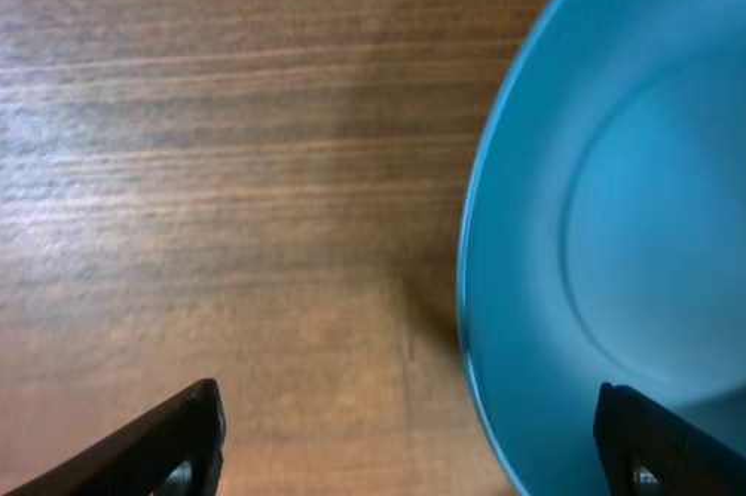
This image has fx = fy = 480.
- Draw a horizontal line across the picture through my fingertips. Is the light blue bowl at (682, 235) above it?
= yes
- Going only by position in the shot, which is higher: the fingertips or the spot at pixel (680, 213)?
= the spot at pixel (680, 213)
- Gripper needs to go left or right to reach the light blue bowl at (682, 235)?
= right
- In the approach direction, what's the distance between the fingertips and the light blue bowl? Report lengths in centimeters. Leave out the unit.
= 7.4
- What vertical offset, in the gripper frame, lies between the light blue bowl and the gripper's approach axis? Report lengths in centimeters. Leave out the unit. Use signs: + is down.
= -0.2
